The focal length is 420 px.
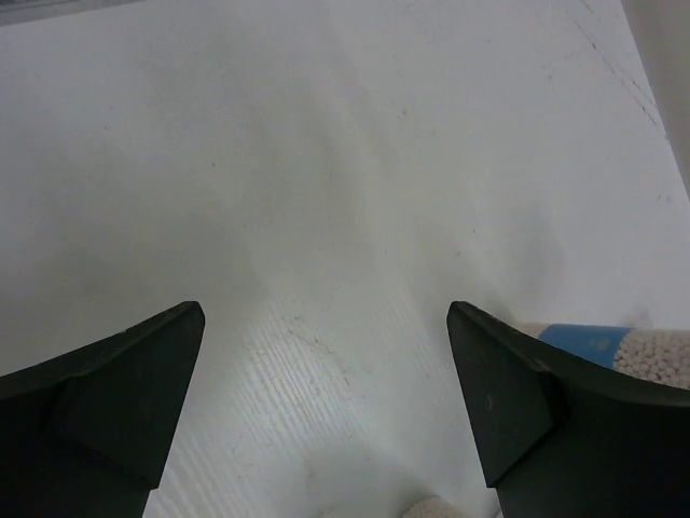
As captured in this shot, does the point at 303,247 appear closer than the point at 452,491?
Yes

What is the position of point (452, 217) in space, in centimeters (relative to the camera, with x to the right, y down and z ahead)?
(8.2, -3.4, 30.1)

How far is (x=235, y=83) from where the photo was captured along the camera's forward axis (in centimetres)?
23.2

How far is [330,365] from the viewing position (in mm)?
245

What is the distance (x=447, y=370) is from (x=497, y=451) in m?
0.186

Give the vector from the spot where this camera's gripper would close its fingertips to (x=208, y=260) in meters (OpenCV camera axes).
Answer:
(-0.062, -0.019, 0.068)

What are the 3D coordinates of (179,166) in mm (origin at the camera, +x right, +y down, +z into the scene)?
(-81, -50, 214)

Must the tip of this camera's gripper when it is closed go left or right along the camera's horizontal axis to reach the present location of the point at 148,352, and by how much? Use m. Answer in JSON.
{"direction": "left", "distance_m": 0.044}

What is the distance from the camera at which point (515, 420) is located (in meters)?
0.095

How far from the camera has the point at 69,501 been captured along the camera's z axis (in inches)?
3.11

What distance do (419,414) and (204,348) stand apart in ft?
0.480

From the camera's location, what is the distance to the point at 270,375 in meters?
0.227

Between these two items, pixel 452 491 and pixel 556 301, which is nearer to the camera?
pixel 452 491

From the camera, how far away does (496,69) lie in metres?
0.339

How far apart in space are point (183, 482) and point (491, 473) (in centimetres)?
15.6

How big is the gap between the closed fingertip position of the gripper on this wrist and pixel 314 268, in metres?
0.098

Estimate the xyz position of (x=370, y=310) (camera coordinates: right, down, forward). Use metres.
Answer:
(0.021, 0.028, 0.261)

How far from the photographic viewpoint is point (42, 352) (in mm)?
180

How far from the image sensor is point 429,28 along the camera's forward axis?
307 mm

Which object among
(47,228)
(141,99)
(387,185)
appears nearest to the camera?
(47,228)

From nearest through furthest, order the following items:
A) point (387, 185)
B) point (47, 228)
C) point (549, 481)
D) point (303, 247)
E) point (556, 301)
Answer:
point (549, 481), point (47, 228), point (303, 247), point (387, 185), point (556, 301)

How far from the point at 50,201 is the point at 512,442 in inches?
8.02

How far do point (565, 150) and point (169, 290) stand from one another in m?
0.352

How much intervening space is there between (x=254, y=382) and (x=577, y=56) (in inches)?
16.41

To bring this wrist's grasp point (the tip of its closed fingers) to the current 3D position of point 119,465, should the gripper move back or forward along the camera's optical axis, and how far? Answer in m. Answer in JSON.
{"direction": "back", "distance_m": 0.055}

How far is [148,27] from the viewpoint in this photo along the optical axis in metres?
0.213

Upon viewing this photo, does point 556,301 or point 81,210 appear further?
point 556,301
